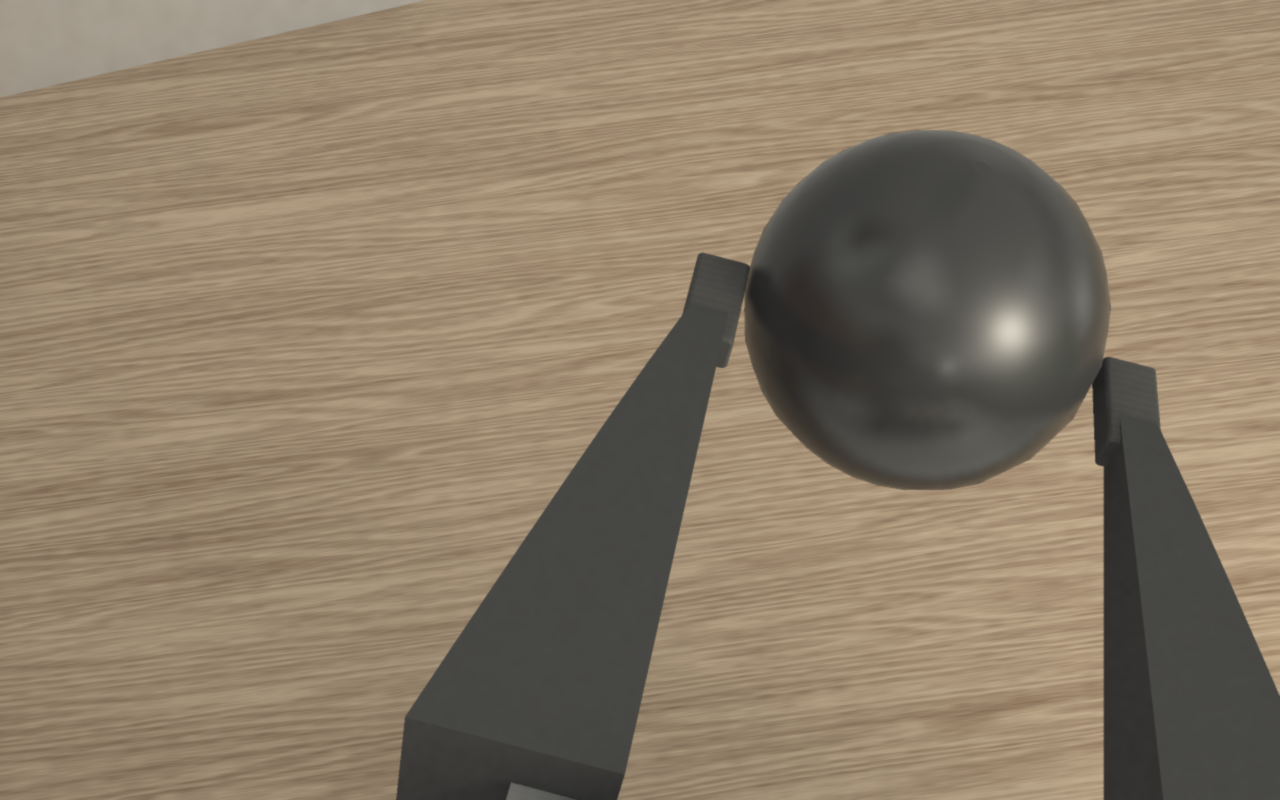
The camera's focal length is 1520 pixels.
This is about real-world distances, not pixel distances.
Operator: How far does the point at (923,278) sit from the point at (1022,530)? A rough figure will do. Answer in a sentence.
Robot: The direct distance between the point at (1022,530) and the point at (923,278) works out to 1.6 m.
Operator: Which of the point at (682,614) and the ball at (926,310) is at the front, depth-wise? Answer in a sentence.
Robot: Depth-wise, of the point at (682,614) and the ball at (926,310), the nearer is the ball at (926,310).
Operator: Guess how far the point at (1,617) is from the lens. A rough figure will do. Answer in a sentence.
Robot: The photo places the point at (1,617) at a depth of 1.9 m.
Operator: From the camera, how far is the point at (917,18)? A rough figure will do. Answer in a sentence.
Robot: Along the camera's viewing axis, the point at (917,18) is 2.6 m out.
Operator: how far away is the point at (976,7) from the camera in this shot
A rough figure will do. Answer in a sentence.
Robot: The z-distance from the camera to the point at (976,7) is 2.6 m.
Operator: please estimate depth for the point at (764,302)
A rough figure will do. Answer in a sentence.
Robot: In this image, the depth of the point at (764,302) is roughly 0.3 m.
Operator: Which is nearer to us in this shot, the point at (923,278) or the point at (1022,530)? Answer in a sentence.
Robot: Between the point at (1022,530) and the point at (923,278), the nearer to the camera turns out to be the point at (923,278).
